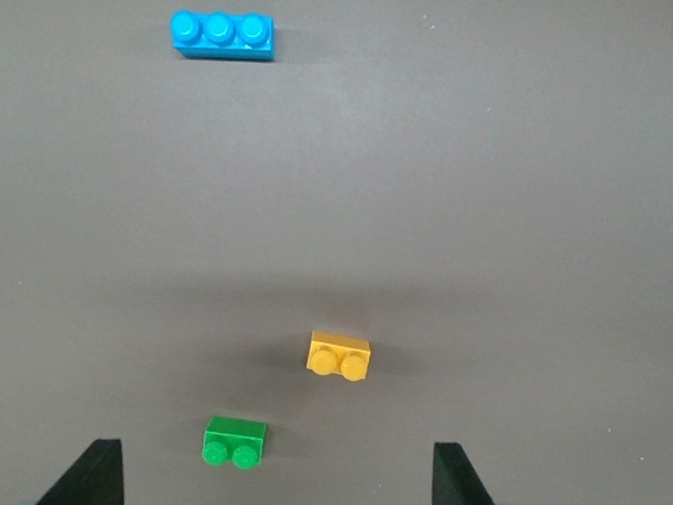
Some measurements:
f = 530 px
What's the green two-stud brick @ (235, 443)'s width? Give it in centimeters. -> Looks like 6.3 cm.
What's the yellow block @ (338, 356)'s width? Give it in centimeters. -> Looks like 4.3 cm.
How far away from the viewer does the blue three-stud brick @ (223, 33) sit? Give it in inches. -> Roughly 19.1 in from the viewpoint.
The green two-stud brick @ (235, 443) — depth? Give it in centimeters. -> Around 55.2 cm.
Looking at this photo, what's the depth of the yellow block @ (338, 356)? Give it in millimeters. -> The depth is 539 mm.
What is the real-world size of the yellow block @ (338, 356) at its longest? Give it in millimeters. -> I make the yellow block @ (338, 356) about 62 mm.
